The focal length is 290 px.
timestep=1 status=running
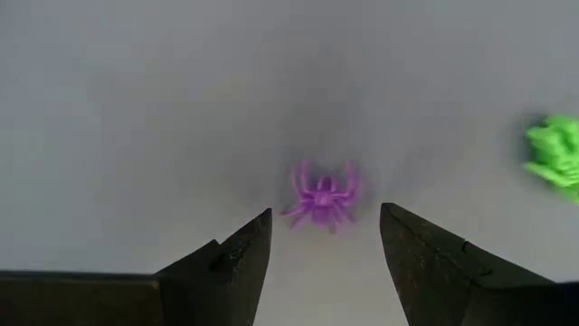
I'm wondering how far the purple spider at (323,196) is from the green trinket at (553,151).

7.9 centimetres.

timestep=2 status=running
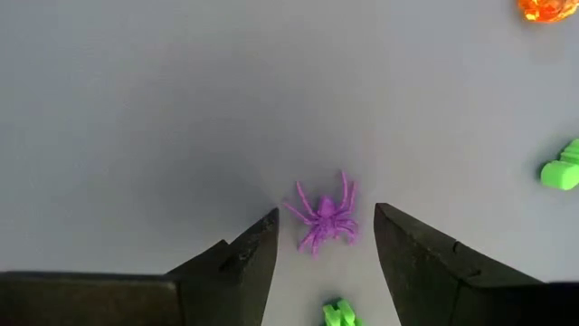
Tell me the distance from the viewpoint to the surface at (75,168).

8.1 centimetres.

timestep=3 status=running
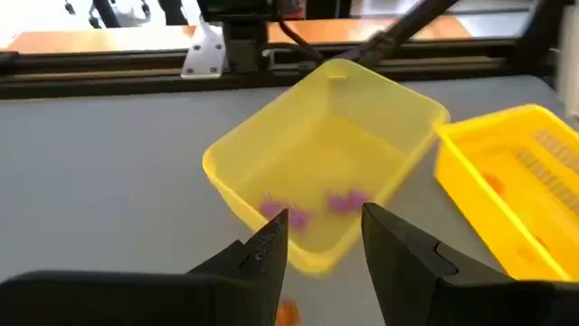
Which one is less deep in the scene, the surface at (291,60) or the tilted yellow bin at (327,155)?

The tilted yellow bin at (327,155).

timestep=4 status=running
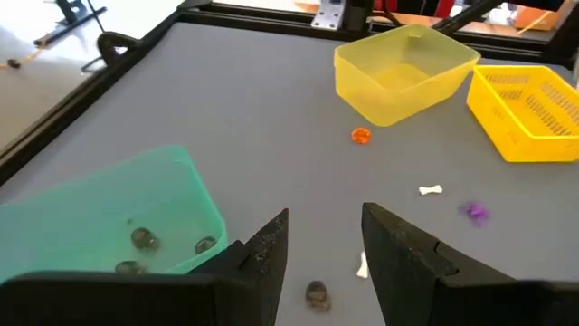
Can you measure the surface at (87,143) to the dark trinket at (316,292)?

34.2 centimetres.

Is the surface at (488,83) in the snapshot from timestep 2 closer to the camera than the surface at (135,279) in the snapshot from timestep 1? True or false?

False.

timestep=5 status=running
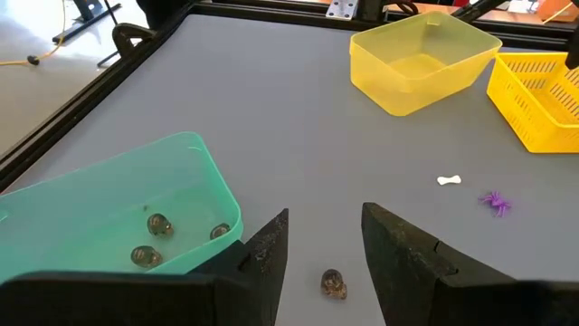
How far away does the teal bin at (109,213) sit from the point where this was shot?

29.8 centimetres.

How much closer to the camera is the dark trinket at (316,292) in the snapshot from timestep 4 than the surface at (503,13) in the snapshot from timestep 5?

35.8 centimetres.

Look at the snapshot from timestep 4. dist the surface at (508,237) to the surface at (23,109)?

231.7 centimetres.

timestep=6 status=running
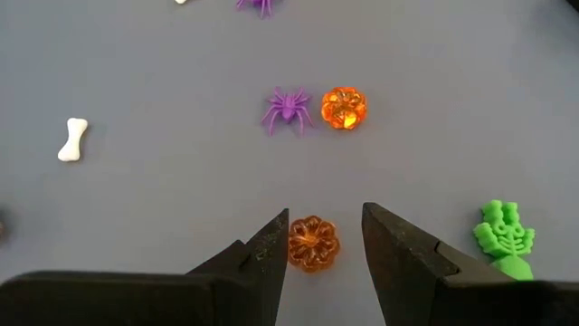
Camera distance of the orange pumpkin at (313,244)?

12.4 centimetres.

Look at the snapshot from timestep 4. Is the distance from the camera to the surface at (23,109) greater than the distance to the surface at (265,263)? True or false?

True.

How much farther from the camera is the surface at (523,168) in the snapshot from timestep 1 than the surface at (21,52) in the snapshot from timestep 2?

4.1 centimetres.

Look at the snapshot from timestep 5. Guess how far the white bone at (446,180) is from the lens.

32.5 centimetres.

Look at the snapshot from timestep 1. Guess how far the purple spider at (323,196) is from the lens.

11.1 centimetres.

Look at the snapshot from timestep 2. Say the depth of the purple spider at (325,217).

10.7 centimetres.

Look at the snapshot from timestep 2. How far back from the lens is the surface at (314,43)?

9.0 centimetres.

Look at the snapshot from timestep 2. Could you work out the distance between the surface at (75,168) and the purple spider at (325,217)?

7.9 centimetres.

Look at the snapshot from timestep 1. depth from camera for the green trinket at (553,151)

9.7 centimetres.

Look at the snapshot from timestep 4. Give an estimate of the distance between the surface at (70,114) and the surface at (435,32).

55.6 centimetres.

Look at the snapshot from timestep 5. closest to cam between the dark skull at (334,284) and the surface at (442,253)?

The surface at (442,253).

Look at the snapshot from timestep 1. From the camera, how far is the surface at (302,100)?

9.7 centimetres.

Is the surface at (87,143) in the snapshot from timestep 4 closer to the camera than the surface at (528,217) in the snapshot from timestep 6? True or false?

False.

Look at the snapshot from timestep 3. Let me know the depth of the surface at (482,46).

39.9 centimetres.

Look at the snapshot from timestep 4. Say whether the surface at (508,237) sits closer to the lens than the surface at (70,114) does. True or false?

True.

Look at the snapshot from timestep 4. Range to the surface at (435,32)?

46.1 centimetres.

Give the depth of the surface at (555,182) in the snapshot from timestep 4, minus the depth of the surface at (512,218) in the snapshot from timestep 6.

23.1 centimetres.

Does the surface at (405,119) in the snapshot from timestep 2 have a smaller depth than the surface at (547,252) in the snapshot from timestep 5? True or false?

True.

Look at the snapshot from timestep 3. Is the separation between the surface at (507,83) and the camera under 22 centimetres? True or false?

False.

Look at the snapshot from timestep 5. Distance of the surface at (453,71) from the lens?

37.6 centimetres.

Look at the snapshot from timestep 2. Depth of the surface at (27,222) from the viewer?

8.1 centimetres.

